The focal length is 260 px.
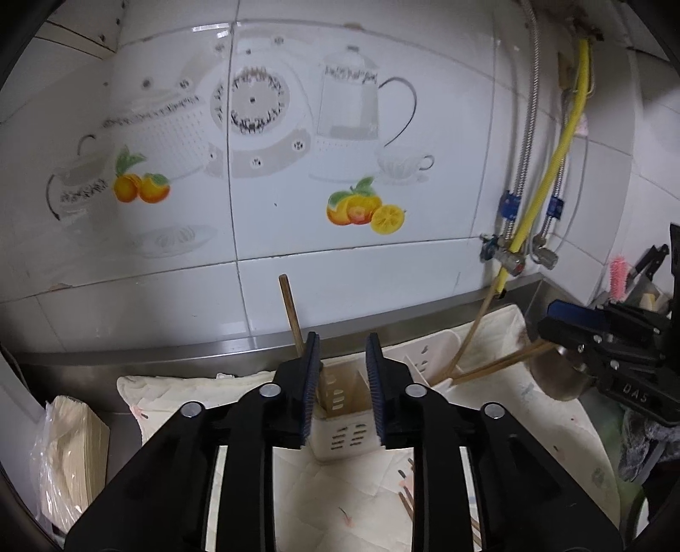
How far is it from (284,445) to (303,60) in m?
0.276

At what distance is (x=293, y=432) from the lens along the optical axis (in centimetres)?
6.7

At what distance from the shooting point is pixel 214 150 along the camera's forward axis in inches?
7.84

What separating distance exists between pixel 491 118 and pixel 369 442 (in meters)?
0.451

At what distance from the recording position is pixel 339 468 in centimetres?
26.6

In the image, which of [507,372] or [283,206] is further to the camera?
[507,372]

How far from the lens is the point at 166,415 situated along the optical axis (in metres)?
0.264

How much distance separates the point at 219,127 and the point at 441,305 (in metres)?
0.391

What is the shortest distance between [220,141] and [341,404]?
29.9 centimetres

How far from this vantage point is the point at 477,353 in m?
0.439

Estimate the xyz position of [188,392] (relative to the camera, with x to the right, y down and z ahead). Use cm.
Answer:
(-19.2, 14.7, 26.0)

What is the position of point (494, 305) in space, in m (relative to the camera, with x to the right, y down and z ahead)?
(0.304, 0.063, 0.457)

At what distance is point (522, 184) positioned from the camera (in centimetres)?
30.1

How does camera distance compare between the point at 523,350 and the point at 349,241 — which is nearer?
the point at 523,350

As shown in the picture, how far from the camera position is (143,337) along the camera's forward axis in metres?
0.260

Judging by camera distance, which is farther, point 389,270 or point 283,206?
point 389,270

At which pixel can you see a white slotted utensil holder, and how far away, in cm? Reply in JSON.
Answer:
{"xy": [340, 442], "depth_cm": 23.9}

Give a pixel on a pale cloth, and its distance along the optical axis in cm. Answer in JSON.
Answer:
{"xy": [179, 395], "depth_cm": 25.8}

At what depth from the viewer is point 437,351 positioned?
315 millimetres
